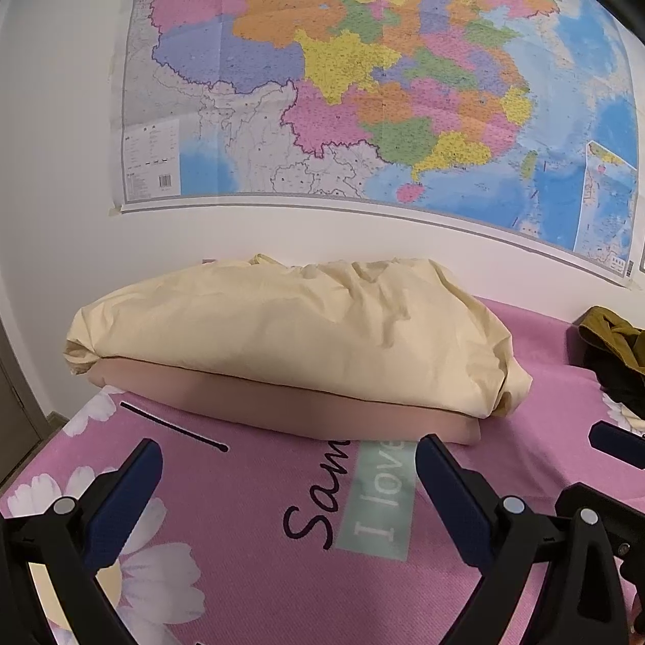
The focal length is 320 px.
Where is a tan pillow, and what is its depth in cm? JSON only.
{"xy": [312, 408], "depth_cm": 23.4}
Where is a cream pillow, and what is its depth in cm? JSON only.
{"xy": [286, 332], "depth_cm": 24.1}
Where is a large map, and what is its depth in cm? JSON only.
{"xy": [388, 102], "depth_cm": 30.6}
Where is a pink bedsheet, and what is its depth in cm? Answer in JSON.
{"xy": [286, 562], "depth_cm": 15.2}
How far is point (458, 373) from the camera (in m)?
0.223
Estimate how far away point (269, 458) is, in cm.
22.2
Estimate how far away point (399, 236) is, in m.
0.405
